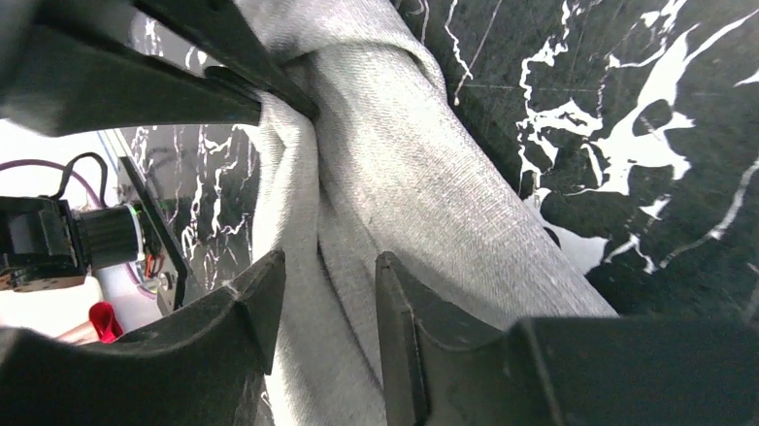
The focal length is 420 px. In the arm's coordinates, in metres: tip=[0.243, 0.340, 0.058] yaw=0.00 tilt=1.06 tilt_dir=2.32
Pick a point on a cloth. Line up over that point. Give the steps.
Cloth: pixel (382, 181)
Where the gripper would land: (382, 246)
Offset right in the picture ≈ 0.003 m
Offset up in the picture ≈ 0.026 m
Picture right, in the arm's axes = (cos(yaw), sin(yaw)) = (cos(0.00), sin(0.00)) = (1.000, 0.000)
Picture up, in the arm's axes = (-sin(yaw), cos(yaw)) = (0.000, 1.000)
Move = offset right × picture right + offset up × picture up = 0.003 × (1.000, 0.000) + 0.026 × (0.000, 1.000) = (0.003, 0.026) m
Goal = tip + move = (0.243, 0.340) + (0.003, 0.026) = (0.246, 0.366) m
Distance to move = √(0.003² + 0.026²) = 0.026 m
Already lined up (within 0.02 m)? 0.026 ≥ 0.02, so no
